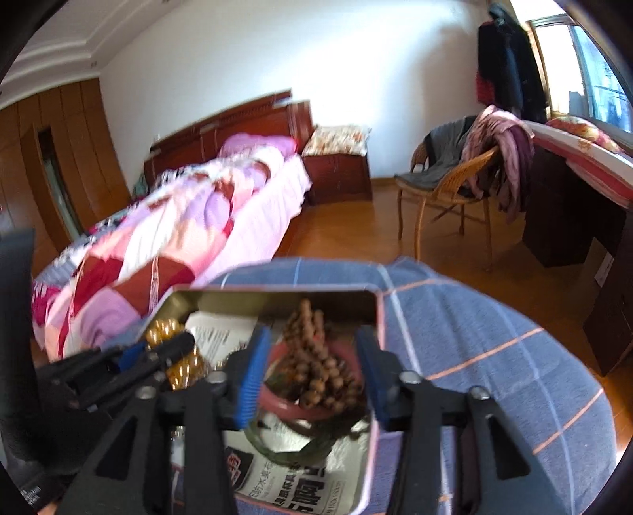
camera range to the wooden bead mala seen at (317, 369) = 12.6 cm
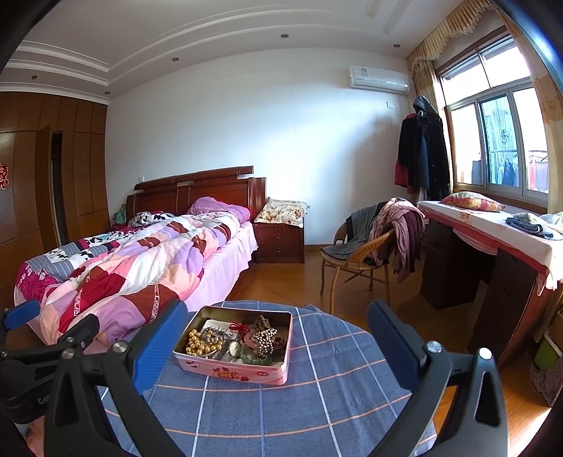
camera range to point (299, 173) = 245.1 cm
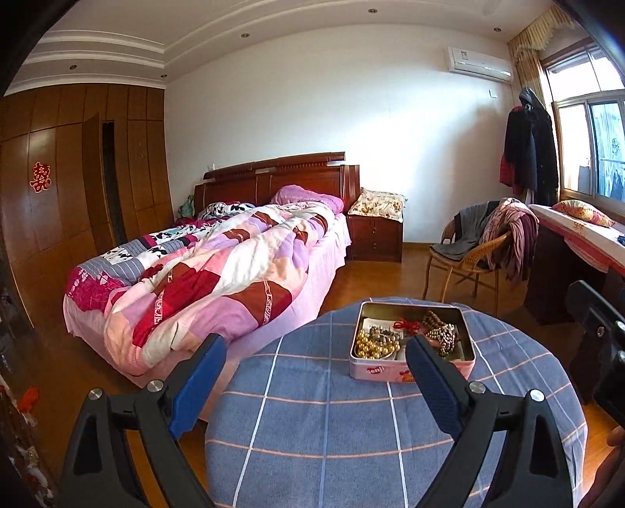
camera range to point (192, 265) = 89.4 cm
